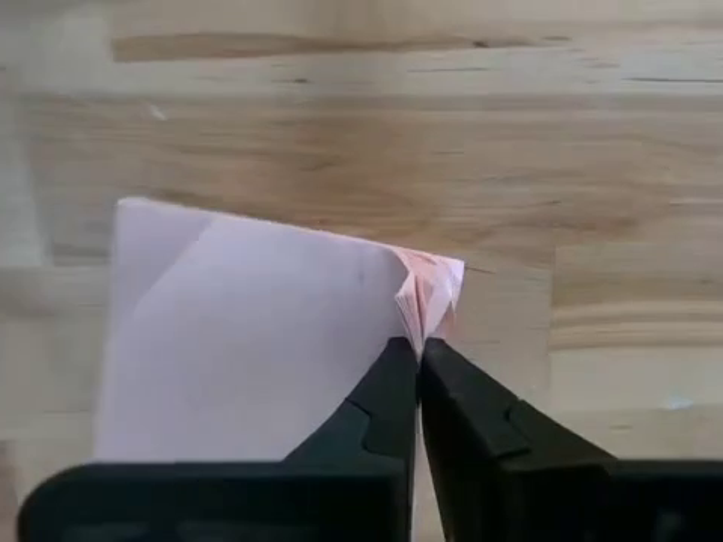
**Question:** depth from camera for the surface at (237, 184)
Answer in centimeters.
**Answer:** 11.4 centimeters.

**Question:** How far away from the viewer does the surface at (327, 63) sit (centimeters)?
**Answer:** 10.8 centimeters.

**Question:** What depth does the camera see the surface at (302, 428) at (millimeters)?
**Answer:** 123 millimeters.

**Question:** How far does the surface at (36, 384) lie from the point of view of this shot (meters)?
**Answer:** 0.125 meters.

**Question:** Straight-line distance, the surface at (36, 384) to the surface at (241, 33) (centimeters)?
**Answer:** 9.9 centimeters.

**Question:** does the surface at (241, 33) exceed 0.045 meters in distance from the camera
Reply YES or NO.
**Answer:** YES.

